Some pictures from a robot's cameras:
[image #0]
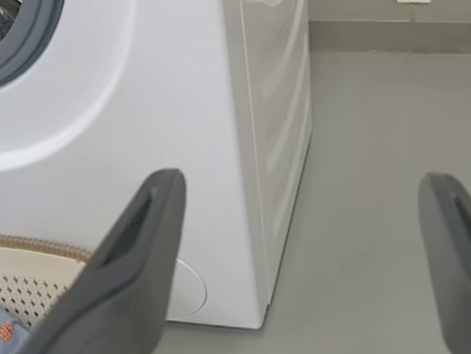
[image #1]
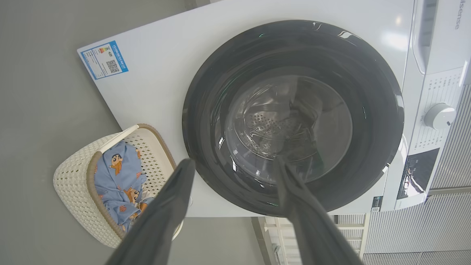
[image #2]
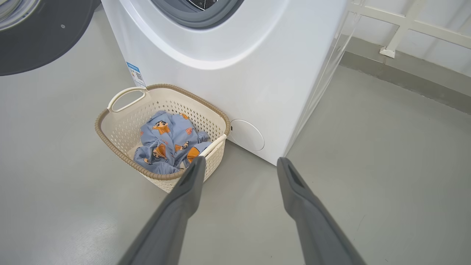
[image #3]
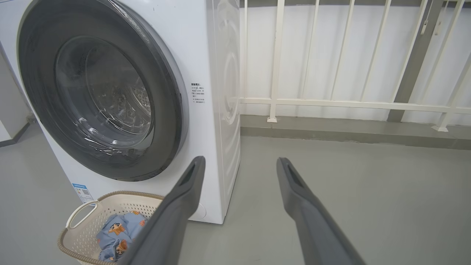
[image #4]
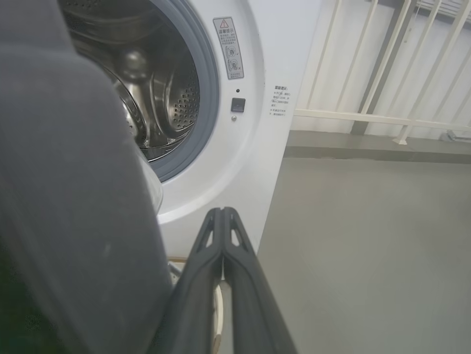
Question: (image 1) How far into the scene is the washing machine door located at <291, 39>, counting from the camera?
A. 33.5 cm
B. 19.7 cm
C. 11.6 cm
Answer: A

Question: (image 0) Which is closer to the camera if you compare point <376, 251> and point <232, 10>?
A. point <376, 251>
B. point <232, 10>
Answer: B

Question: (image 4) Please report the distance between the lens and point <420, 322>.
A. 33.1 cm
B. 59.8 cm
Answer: B

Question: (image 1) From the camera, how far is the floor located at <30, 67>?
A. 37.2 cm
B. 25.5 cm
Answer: A

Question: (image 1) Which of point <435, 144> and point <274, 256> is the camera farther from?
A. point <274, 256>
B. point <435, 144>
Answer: A

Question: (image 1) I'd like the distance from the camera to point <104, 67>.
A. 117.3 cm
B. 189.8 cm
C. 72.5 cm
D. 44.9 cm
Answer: D

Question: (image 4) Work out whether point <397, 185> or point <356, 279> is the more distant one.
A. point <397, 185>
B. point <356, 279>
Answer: A

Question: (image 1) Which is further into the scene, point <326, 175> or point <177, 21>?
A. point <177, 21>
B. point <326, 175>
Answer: B

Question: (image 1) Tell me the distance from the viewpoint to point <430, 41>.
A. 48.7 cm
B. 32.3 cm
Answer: B

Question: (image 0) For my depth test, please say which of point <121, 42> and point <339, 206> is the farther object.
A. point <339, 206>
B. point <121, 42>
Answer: A

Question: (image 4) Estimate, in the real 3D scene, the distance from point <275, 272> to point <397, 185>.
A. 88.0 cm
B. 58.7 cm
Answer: A

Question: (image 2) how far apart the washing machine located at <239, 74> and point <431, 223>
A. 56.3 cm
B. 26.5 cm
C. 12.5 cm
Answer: A

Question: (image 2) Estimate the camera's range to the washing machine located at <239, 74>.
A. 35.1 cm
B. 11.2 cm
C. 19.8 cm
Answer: A

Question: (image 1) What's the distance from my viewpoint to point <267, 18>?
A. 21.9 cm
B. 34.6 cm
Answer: B

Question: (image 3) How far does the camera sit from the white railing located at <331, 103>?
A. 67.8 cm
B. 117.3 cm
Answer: B

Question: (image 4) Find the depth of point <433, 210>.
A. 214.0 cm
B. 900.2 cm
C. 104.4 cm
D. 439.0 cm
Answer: C

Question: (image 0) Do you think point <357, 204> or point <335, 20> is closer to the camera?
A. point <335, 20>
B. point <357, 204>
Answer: B

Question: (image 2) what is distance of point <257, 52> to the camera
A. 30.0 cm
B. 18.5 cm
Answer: A

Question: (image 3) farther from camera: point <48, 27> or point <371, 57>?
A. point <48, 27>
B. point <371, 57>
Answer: B

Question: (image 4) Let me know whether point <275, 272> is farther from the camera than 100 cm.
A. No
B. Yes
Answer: A

